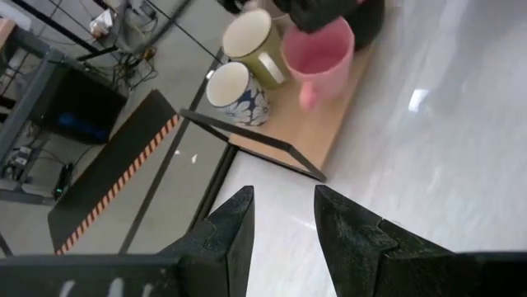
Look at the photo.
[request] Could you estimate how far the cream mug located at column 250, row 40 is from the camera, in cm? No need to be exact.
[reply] 43 centimetres
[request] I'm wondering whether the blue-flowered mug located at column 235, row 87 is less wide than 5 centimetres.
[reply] no
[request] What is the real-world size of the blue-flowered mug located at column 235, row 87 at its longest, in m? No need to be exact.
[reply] 0.12 metres
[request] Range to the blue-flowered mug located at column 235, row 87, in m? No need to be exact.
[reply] 0.42 metres
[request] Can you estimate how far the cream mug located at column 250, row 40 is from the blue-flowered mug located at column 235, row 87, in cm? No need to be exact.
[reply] 8 centimetres
